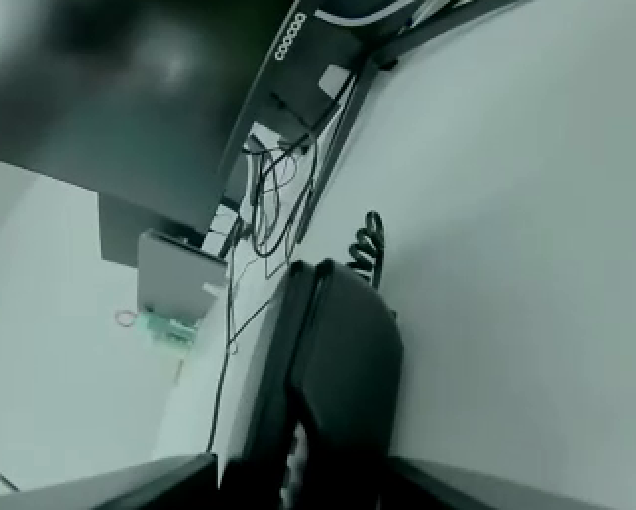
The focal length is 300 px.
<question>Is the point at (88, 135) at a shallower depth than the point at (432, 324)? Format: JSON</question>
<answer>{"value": false}</answer>
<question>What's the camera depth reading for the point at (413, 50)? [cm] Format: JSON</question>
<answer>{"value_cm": 28.9}</answer>
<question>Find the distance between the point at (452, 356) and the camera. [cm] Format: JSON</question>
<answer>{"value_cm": 12.0}</answer>
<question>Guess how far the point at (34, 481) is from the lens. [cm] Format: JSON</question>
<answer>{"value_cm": 104.4}</answer>
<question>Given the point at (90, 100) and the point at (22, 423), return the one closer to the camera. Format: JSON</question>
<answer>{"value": "point at (90, 100)"}</answer>
